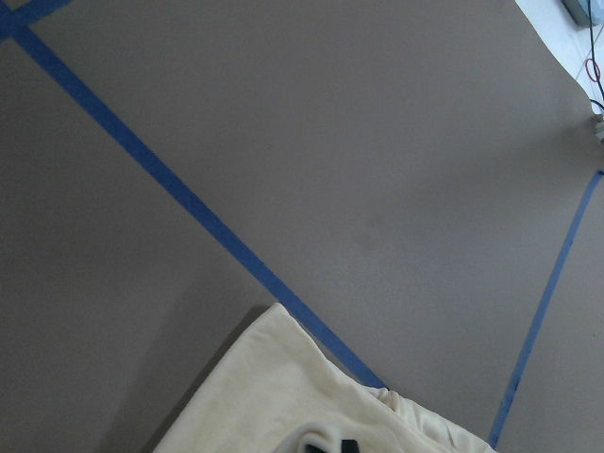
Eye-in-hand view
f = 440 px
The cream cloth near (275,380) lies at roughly 243 millimetres from the camera.
